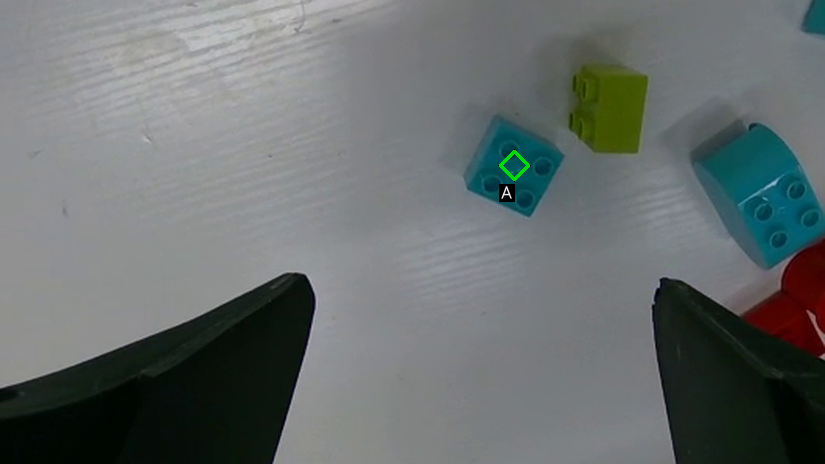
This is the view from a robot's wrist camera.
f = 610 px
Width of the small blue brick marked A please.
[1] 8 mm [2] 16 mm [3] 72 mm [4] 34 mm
4

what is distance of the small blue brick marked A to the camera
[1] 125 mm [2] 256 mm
2

